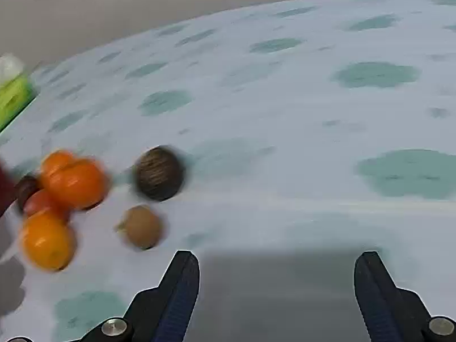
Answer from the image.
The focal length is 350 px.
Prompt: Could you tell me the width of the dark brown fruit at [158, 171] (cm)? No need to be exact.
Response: Roughly 3 cm.

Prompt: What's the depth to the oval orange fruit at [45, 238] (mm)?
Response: Depth: 180 mm.

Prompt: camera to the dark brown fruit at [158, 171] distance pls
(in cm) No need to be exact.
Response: Depth: 21 cm.

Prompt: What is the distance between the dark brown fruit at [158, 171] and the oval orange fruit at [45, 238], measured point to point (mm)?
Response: About 87 mm apart.

